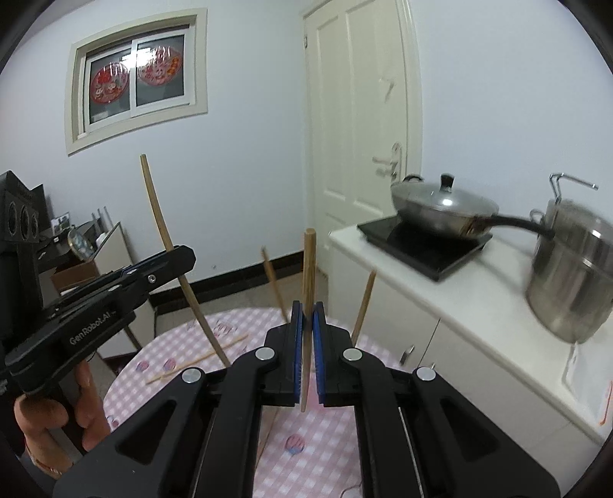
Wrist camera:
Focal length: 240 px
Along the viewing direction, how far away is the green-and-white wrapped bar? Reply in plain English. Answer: I can't see the green-and-white wrapped bar here.
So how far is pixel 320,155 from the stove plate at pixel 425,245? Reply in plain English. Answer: The real-world distance between pixel 320,155 and the stove plate at pixel 425,245 is approximately 46.3 inches.
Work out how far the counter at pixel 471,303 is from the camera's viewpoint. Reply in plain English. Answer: The camera's distance to the counter at pixel 471,303 comes out to 15.2 inches.
